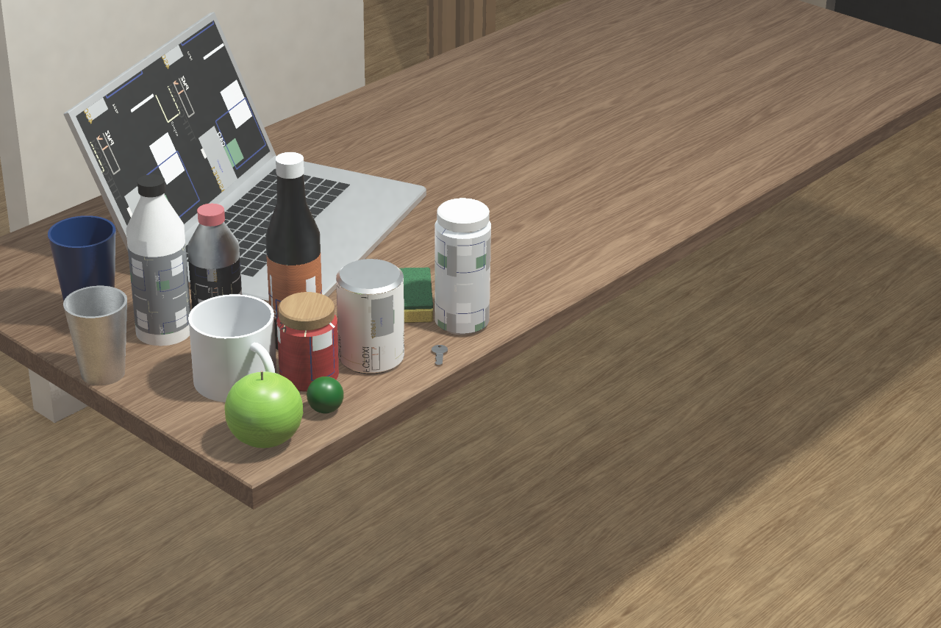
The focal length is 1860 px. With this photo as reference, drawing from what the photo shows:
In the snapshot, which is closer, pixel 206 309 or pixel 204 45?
pixel 206 309

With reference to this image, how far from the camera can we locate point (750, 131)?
2.615m

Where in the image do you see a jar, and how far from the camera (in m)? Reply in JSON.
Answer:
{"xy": [307, 338], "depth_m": 1.994}

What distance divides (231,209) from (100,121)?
0.753 feet

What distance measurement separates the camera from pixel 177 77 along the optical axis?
234.8 cm

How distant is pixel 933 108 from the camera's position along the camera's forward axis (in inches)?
107.89

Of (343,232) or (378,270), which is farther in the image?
(343,232)

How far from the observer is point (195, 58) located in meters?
2.385

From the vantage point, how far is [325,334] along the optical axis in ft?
6.562

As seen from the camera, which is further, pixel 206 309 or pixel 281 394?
pixel 206 309

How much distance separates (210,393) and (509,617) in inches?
42.59

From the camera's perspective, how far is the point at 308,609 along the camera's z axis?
2.972m

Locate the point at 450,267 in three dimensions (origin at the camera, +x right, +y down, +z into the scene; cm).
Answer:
(-2.3, -5.2, 209.1)

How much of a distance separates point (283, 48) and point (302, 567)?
1015 mm

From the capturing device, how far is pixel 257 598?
2994 millimetres

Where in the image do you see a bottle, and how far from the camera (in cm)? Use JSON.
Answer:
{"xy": [213, 257], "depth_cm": 208.0}

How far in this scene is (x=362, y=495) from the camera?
3234 mm

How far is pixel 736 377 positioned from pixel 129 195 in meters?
1.643

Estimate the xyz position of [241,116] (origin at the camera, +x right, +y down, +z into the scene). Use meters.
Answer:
(-0.302, -0.260, 2.452)
